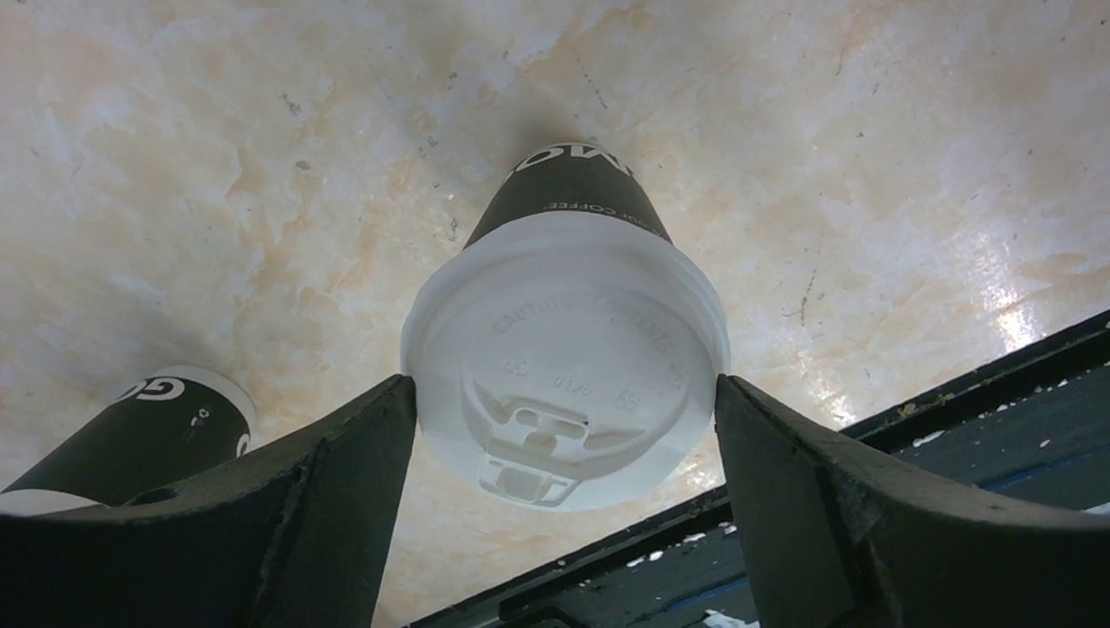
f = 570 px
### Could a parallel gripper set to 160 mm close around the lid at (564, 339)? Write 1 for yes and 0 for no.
1

